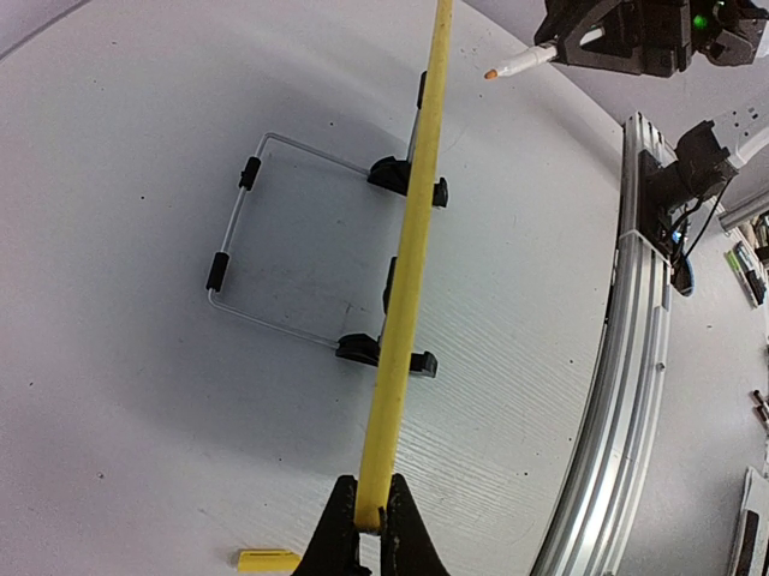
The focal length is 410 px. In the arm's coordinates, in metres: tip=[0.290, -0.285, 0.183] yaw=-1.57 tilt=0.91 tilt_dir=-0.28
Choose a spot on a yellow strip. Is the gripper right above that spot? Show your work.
Yellow strip: at (377, 462)
Where the gripper would land: (285, 463)
Offset right in the picture ~ -0.010 m, ignoring height (the point only appears right of the landing spot because of the viewpoint)
Offset up in the picture ~ 0.007 m
Picture right, in the arm's axes = (cos(yaw), sin(yaw)) = (cos(-1.57), sin(-1.57)) = (0.001, -1.000)
Picture up, in the arm's axes = (-sin(yaw), cos(yaw)) = (1.000, 0.001)
Move = offset right * picture right + offset up * picture up = -0.010 * (0.001, -1.000) + 0.007 * (1.000, 0.001) = (0.007, 0.010) m
New position = tip + move = (0.290, -0.285) + (0.007, 0.010) = (0.297, -0.275) m
Length of the move = sqrt(0.007**2 + 0.010**2) = 0.012 m
Lined up (within 0.02 m)? 0.012 < 0.02, so yes
